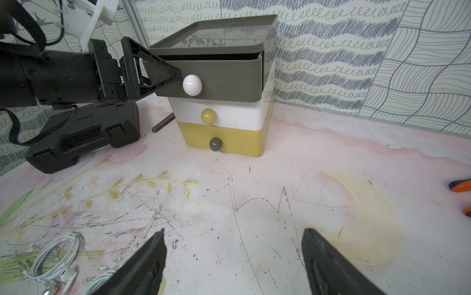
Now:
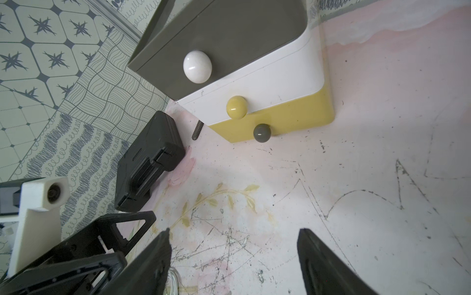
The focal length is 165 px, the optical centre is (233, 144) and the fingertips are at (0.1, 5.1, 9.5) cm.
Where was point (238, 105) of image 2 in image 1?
[211, 114]
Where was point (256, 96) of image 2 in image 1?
[223, 116]
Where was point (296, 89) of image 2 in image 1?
[247, 124]
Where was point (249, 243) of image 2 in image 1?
[174, 220]
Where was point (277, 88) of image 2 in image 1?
[236, 119]
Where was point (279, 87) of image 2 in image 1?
[238, 118]
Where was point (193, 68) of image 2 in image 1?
[190, 84]
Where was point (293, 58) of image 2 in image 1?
[249, 109]
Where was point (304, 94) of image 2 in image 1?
[250, 129]
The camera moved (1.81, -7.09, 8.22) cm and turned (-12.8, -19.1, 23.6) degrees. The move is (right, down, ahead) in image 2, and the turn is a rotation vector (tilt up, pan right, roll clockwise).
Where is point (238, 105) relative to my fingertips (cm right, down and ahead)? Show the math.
In image 1: (211, 114)
Lens distortion: small
Corrected for the turn = (211, 114) rotated by (12.8, 19.1, -23.6) degrees = (247, 75)
Parallax in y = 75 − 105 = -30 px
Pixels from centre = 75 − 144 = -69 px
Depth = (focal length × move down − pixels from centre × move ahead) ÷ parallax = (165 × (-7.09) − (-69) × 8.22) ÷ (-30) = (-1169.85 − (-567.18)) ÷ (-30) = -602.67 ÷ (-30) = 20.1 cm
Right of the camera ≈ 0.7 cm
Down from the camera ≈ -4.4 cm
From the fingertips = (right, down, depth) − fingertips = (0.7, -4.4, 20.1) − (0.1, 5.1, 9.5) = (0.6, -9.5, 10.6) cm
Would closing now pinch that exact spot? no
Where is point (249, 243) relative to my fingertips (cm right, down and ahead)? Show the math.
In image 1: (174, 220)
Lens distortion: small
Corrected for the turn = (174, 220) rotated by (12.8, 19.1, -23.6) degrees = (256, 182)
Parallax in y = 182 − 243 = -61 px
Pixels from centre = 182 − 144 = 38 px
Depth = (focal length × move down − pixels from centre × move ahead) ÷ parallax = (165 × (-7.09) − 38 × 8.22) ÷ (-61) = (-1169.85 − 312.36) ÷ (-61) = -1482.21 ÷ (-61) = 24.3 cm
Right of the camera ≈ 2.5 cm
Down from the camera ≈ 13.7 cm
From the fingertips = (right, down, depth) − fingertips = (2.5, 13.7, 24.3) − (0.1, 5.1, 9.5) = (2.4, 8.6, 14.8) cm
Would closing now pinch that exact spot? no
